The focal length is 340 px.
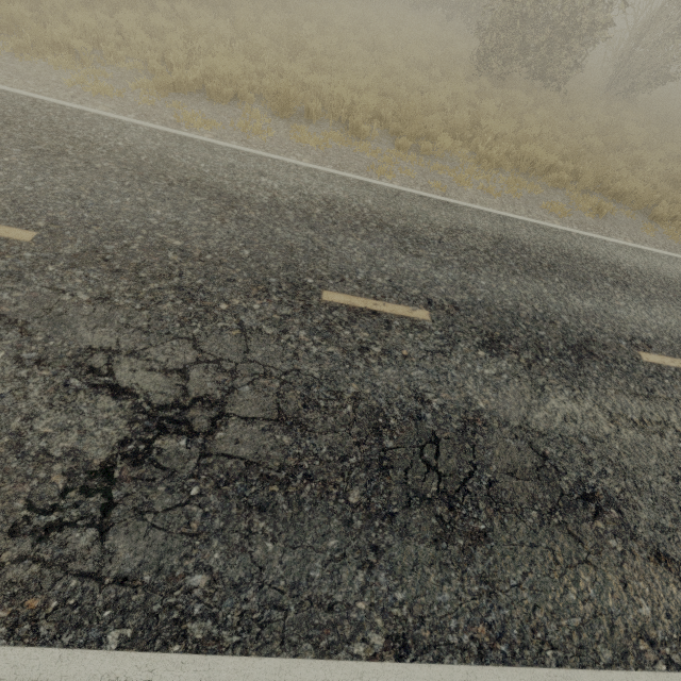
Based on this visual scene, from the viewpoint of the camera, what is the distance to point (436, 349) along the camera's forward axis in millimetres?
4391

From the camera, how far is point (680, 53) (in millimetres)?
15469

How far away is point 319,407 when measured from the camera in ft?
11.7

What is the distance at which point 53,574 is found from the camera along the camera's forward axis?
2.42 m

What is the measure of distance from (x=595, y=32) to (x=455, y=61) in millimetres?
5373

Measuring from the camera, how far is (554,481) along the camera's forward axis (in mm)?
3682

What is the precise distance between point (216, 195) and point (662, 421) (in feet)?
23.4

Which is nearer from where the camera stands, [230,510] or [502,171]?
[230,510]

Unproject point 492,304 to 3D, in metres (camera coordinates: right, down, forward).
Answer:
(2.31, -0.54, 5.19)

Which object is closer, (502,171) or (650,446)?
(650,446)

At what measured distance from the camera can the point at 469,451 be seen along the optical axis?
3658 millimetres

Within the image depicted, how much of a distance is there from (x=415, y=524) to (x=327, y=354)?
6.33ft

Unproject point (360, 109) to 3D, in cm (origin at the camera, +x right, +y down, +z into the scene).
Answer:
(50, -594, 873)

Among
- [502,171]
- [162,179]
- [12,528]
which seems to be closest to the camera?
[12,528]

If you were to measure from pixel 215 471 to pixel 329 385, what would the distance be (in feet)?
4.56

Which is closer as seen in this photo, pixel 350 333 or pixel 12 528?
pixel 12 528

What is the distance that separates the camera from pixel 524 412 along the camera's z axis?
13.5 ft

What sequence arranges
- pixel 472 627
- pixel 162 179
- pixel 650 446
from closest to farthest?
pixel 472 627, pixel 650 446, pixel 162 179

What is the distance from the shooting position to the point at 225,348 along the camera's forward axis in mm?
3723

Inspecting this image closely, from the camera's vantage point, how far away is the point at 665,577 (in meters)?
3.36

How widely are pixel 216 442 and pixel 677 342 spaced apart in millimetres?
7294

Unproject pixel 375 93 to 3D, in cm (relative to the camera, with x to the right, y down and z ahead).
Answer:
(96, -686, 944)

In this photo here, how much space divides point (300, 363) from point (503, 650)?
10.0 ft
